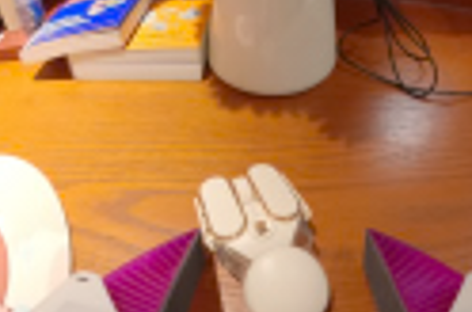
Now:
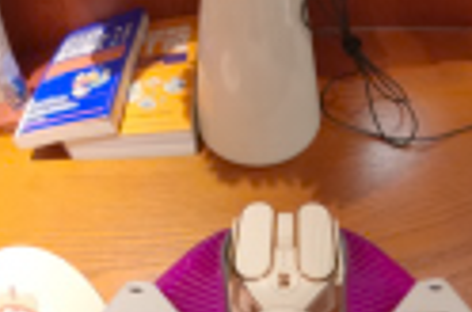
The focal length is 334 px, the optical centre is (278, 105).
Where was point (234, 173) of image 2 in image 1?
[238, 99]
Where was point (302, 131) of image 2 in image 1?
[315, 64]
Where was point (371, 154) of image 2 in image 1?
[387, 99]
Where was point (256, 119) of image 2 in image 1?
[268, 37]
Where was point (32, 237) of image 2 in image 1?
[13, 147]
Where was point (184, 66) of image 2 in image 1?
[203, 0]
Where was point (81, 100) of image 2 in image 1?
[94, 17]
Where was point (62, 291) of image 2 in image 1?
[27, 199]
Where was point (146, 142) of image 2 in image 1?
[151, 61]
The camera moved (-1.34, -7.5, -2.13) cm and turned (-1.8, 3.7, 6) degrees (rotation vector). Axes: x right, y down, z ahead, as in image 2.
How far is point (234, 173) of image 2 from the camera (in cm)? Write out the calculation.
Match in image 1: (238, 99)
Lens distortion: small
Without the rotation = (238, 99) rotated by (1.8, -3.7, -6) degrees = (215, 94)
Disparity in y = 94 - 173 = -79 px
Pixels from centre = 94 - 105 = -11 px
Depth = (focal length * move down - pixels from centre * move ahead) / disparity = (334 * (-7.5) - (-11) * (-2.13)) / (-79) = (-2505 - 23.43) / (-79) = -2528.43 / (-79) = 32.0 cm
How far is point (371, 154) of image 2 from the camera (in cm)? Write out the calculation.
Match in image 1: (387, 99)
Lens distortion: small
Without the rotation = (387, 99) rotated by (1.8, -3.7, -6) degrees = (362, 79)
Disparity in y = 79 - 154 = -75 px
Pixels from centre = 79 - 105 = -26 px
Depth = (focal length * move down - pixels from centre * move ahead) / disparity = (334 * (-7.5) - (-26) * (-2.13)) / (-75) = (-2505 - 55.38) / (-75) = -2560.38 / (-75) = 34.1 cm
